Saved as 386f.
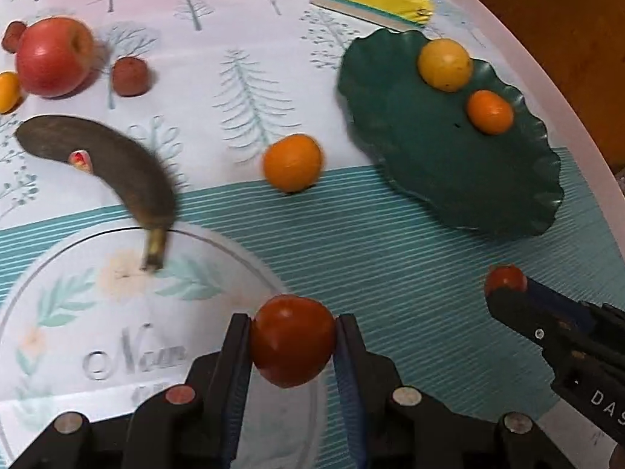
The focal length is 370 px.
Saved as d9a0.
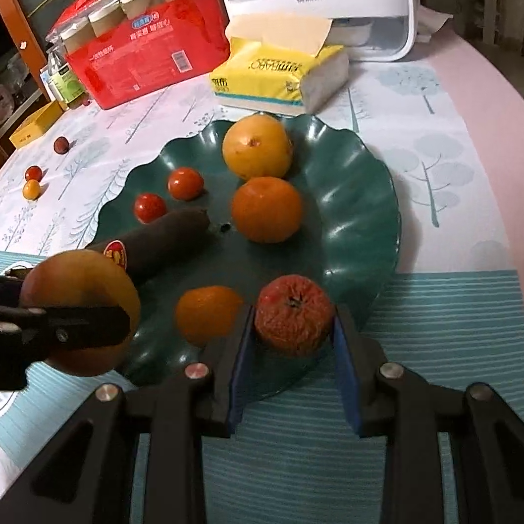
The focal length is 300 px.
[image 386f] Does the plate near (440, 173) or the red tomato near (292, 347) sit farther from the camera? The plate.
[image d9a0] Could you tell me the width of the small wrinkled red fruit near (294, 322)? ~1.2 inches.
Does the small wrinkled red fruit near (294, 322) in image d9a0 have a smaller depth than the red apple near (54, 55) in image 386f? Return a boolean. True
